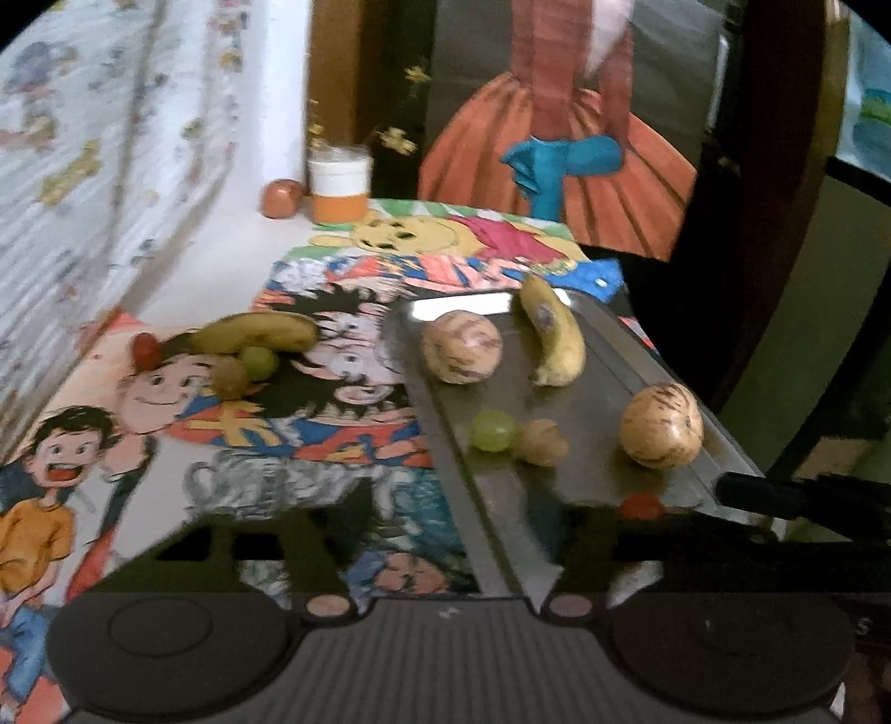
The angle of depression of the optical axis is 36 degrees.
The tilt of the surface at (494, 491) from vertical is 90 degrees.
